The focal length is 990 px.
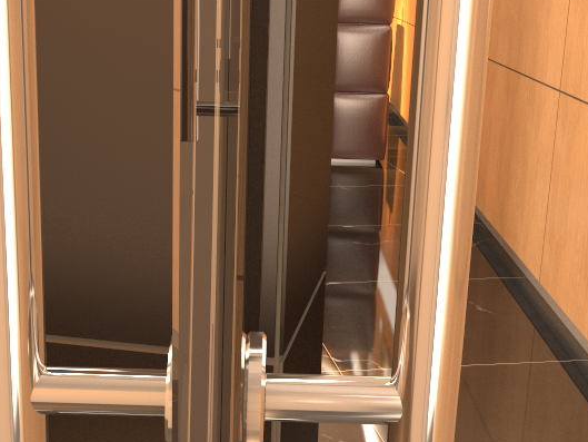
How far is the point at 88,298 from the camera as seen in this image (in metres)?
1.23

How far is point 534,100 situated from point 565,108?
1.59 feet

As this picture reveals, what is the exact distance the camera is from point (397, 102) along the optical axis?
30.8ft

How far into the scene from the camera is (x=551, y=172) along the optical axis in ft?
13.7

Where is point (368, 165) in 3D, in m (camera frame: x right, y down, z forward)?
(0.55, -0.41, 7.27)

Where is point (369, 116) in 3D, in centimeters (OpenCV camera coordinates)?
(55, -76, 719)

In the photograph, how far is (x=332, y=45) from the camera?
1.46m

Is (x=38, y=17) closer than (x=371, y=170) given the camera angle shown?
Yes

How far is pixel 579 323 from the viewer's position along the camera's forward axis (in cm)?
375

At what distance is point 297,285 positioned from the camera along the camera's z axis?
1290 millimetres

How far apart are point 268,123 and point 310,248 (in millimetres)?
298

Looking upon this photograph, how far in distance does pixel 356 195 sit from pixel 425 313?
19.6 feet

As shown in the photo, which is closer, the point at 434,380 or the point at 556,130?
the point at 434,380

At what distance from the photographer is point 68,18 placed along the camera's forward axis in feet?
3.77

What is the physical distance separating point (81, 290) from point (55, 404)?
900 millimetres

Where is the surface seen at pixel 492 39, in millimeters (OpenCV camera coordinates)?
(1077, -982, 5388)

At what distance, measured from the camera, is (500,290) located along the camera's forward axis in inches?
178

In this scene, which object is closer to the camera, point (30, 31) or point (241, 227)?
point (241, 227)

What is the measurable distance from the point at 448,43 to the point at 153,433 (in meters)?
1.03

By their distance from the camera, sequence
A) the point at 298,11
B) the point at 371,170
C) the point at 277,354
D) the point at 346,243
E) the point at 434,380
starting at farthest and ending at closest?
the point at 371,170 > the point at 346,243 > the point at 277,354 > the point at 298,11 > the point at 434,380

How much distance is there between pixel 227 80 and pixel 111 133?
0.94 m

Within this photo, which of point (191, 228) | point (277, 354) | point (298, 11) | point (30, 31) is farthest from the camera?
point (277, 354)

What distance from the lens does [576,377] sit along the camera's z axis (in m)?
3.57
